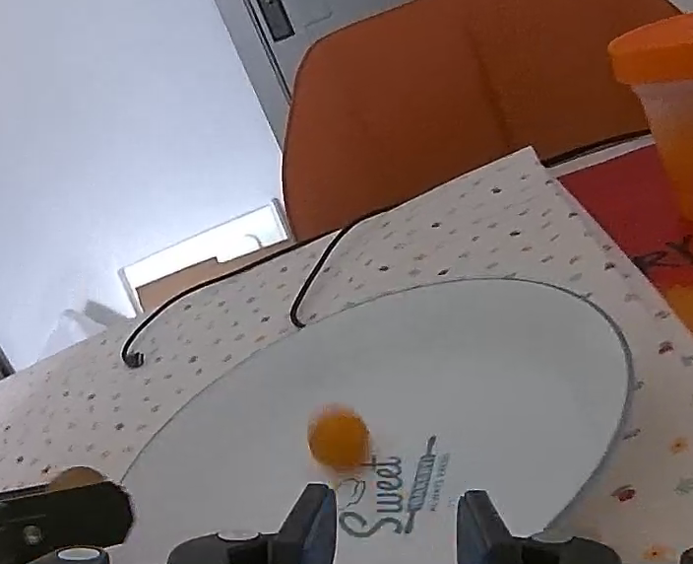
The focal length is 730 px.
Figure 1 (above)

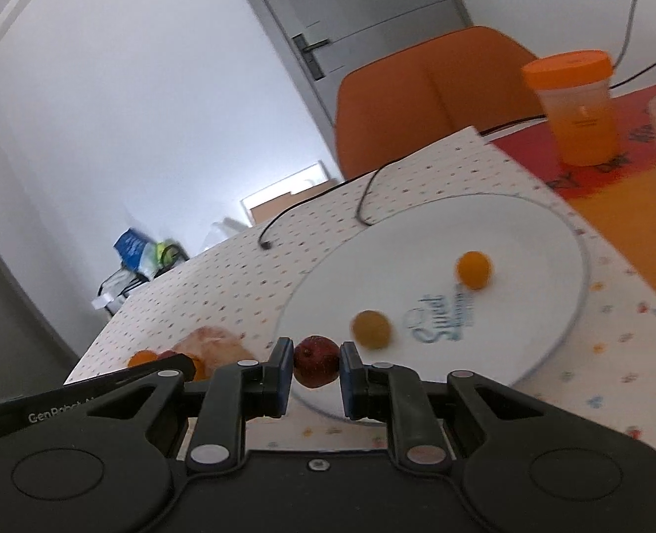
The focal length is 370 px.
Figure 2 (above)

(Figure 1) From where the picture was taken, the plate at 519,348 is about 29 centimeters away.
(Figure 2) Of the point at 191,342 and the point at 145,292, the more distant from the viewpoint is the point at 145,292.
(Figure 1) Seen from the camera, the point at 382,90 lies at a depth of 76 centimeters.
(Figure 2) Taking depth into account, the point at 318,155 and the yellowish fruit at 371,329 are 159 centimeters apart.
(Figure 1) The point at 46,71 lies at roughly 170 centimeters from the camera.
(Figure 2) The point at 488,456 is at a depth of 5 centimeters.
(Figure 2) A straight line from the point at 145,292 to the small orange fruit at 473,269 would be 59 centimeters long.
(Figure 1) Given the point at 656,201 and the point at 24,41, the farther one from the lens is the point at 24,41.
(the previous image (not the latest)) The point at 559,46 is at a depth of 73 centimeters.
